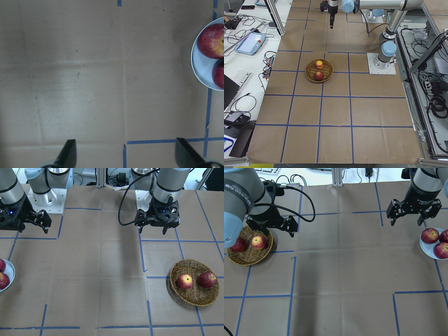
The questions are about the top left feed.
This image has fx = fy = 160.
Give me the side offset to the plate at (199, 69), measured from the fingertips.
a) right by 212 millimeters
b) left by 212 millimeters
a
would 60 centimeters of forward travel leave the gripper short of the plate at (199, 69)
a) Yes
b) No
b
